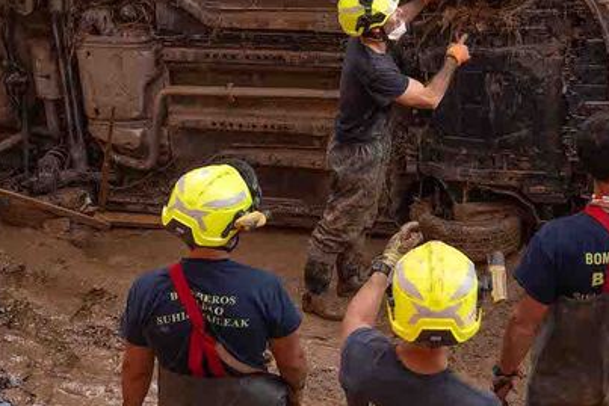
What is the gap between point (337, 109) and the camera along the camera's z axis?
6.10m

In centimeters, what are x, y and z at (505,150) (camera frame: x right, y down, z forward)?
(114, -30, 600)

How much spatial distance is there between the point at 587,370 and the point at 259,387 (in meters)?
1.13

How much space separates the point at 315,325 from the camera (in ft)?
19.8

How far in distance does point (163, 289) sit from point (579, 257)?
1350 millimetres

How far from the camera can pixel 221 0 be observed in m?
6.29

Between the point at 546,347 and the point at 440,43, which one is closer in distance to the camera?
the point at 546,347

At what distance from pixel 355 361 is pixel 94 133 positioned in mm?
4122

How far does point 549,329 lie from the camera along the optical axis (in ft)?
12.2

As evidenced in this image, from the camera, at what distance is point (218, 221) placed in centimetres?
340

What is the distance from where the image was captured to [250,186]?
356cm

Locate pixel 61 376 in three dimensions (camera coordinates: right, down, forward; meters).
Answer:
(-1.22, 0.87, 5.50)

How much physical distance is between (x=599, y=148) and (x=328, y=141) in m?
3.15

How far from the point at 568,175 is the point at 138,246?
108 inches

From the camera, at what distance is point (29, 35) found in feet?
22.1

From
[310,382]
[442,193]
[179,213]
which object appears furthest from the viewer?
[442,193]

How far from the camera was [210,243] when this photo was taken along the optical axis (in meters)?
3.42

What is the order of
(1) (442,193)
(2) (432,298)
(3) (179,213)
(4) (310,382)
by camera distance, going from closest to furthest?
(2) (432,298) → (3) (179,213) → (4) (310,382) → (1) (442,193)

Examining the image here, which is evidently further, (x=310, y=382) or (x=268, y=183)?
(x=268, y=183)

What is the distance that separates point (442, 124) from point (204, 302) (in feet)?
9.83

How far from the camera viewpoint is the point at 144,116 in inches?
265

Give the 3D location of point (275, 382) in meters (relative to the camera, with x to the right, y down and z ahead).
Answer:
(-0.09, 0.60, 3.64)
